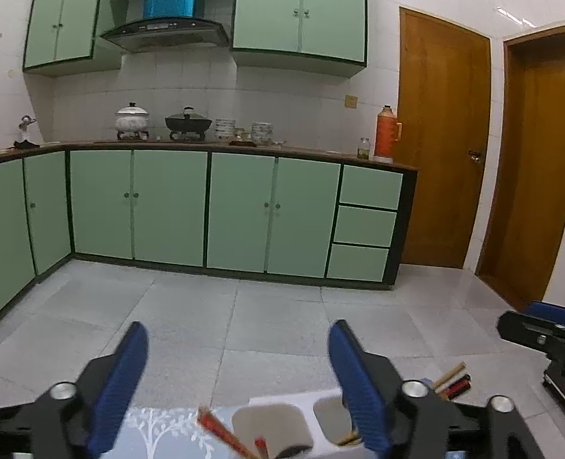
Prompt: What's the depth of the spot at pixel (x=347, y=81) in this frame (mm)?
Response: 2153 mm.

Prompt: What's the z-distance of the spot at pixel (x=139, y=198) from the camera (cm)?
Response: 180.3 cm.

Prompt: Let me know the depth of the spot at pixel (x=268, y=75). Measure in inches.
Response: 83.7 in.

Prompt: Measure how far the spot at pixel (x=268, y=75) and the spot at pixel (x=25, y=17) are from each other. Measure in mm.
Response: 1928 mm.

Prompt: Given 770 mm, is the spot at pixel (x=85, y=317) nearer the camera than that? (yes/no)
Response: No.

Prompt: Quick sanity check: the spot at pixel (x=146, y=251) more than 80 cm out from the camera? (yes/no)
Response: Yes.

